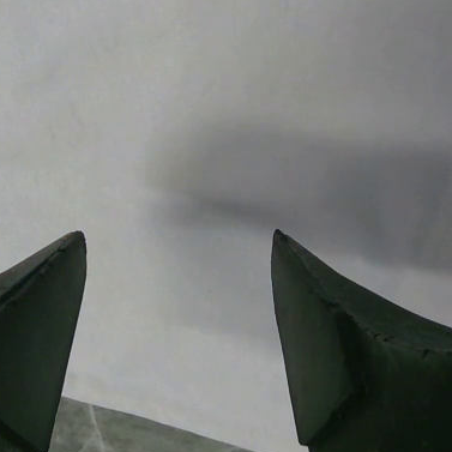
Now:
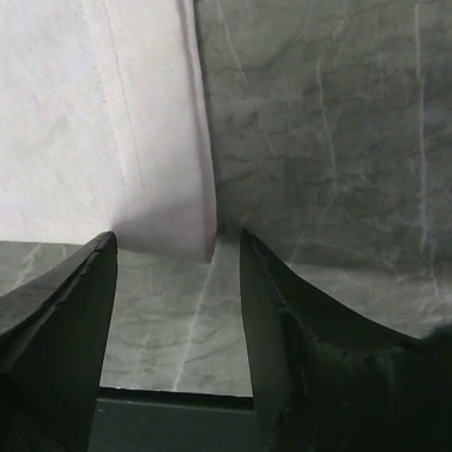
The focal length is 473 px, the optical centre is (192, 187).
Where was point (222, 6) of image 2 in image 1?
out of view
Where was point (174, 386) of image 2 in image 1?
out of view
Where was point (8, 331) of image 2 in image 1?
on the gripper
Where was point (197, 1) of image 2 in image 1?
hidden
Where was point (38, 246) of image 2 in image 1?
[240, 447]
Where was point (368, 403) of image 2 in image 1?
on the gripper
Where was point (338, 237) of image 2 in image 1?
out of view
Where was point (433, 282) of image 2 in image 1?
out of view
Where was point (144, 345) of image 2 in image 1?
out of view
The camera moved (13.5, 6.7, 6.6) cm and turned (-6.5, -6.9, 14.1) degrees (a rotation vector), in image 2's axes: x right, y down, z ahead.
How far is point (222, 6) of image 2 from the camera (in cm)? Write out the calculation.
Same point in image 1: out of view, so can't triangulate
Depth by eye ~ 11.2 cm
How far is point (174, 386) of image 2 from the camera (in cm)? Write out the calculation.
Same point in image 1: out of view, so can't triangulate
Depth by eye ~ 20.2 cm
